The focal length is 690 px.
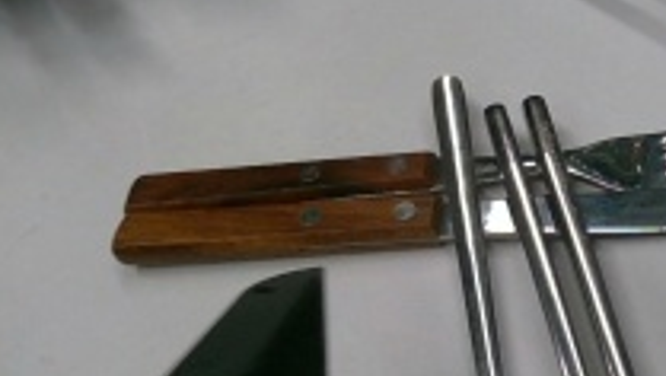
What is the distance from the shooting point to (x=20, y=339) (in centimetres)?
21.5

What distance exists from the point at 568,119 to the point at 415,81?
58 mm

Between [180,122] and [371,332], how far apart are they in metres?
0.126

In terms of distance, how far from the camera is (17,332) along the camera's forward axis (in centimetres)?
21.8

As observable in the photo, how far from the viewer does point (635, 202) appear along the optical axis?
0.564ft

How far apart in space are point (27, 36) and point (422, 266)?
24.7 centimetres

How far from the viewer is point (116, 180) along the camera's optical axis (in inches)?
10.01

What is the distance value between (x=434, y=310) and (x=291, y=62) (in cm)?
13.2

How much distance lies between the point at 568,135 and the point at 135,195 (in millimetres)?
133

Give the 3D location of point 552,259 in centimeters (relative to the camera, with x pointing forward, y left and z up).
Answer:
(16.7, -5.5, -1.8)

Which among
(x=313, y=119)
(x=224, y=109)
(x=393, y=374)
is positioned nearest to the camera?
(x=393, y=374)

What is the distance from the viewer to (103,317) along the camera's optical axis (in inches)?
8.29

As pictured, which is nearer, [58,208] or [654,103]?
[654,103]

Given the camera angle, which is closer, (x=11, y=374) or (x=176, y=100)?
(x=11, y=374)

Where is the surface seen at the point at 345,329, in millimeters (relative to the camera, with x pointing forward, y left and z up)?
(178, -4, -37)

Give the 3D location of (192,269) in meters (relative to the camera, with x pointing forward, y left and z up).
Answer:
(0.212, 0.040, -0.024)

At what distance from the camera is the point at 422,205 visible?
0.609ft

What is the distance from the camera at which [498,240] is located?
0.182 meters

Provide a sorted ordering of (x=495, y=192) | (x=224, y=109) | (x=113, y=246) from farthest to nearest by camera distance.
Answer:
1. (x=224, y=109)
2. (x=113, y=246)
3. (x=495, y=192)

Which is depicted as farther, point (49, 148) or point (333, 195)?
point (49, 148)

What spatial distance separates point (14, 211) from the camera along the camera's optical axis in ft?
0.852

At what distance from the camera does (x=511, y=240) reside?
0.593 feet

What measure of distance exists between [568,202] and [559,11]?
0.097 meters
